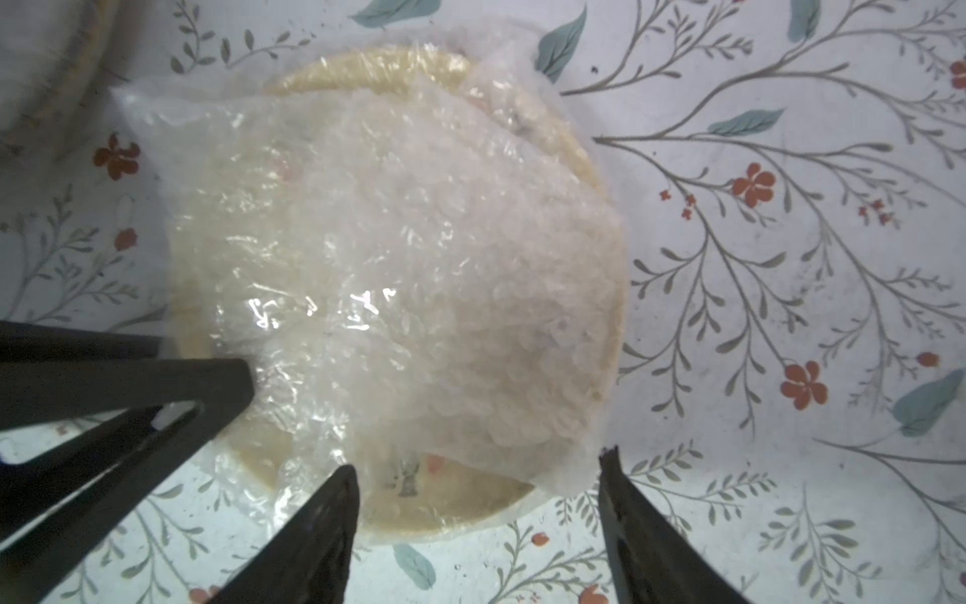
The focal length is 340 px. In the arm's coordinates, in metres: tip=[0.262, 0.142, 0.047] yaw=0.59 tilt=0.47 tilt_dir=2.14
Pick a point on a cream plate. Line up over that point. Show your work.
Cream plate: pixel (470, 509)
Spot straight below the gripper: (480, 445)
Gap right in the picture ~ -0.003 m
Gap up in the picture ~ -0.022 m
Picture right, in the arm's axes = (cos(yaw), sin(yaw)) = (cos(0.59), sin(0.59)) = (0.831, 0.556)
Picture up, in the arm's axes = (-sin(yaw), cos(yaw)) = (-0.556, 0.831)
Move = gap right * picture right + gap up * picture up = -0.003 * (0.831, 0.556) + (-0.022) * (-0.556, 0.831) = (0.010, -0.020) m
New position = tip + move = (0.262, 0.142) + (0.010, -0.020) = (0.272, 0.122) m
Distance to move = sqrt(0.010**2 + (-0.020)**2) = 0.022 m
Lined up before moving (within 0.02 m)? 0.022 >= 0.02, so no
